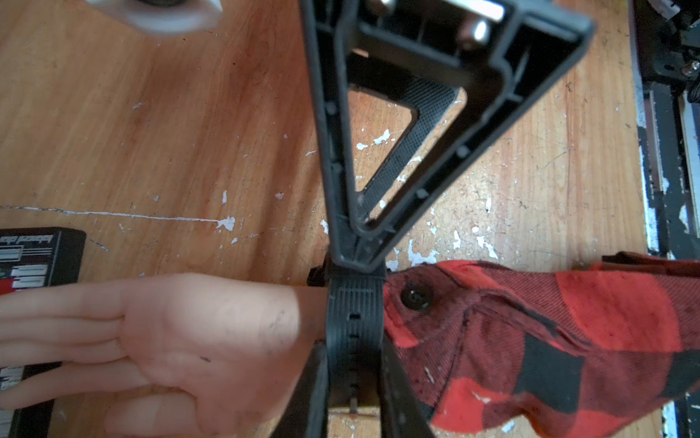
How far is the surface at [379, 301] from the surface at [457, 238]? Answer in mm. Number only.

136

Please determine how far apart the surface at [633, 49] and the surface at [70, 118] are. Answer in mm. Number only.

541

Estimate the camera's range to the surface at [379, 301]. Answer in mm. Number only.

90

Range to the surface at [633, 49]? Answer in mm. Number only.

247

The surface at [166, 340] is how far from the camera? Answer in mm. Number only.

123

Which is farther from the spot the photo was taken from, the surface at [101, 307] or the surface at [70, 118]?

surface at [70, 118]

Depth of the surface at [195, 161] from the viewer? Answer in mm. Number only.

206

Camera-to-surface at [457, 238] range? Answer in mm. Number only.

201

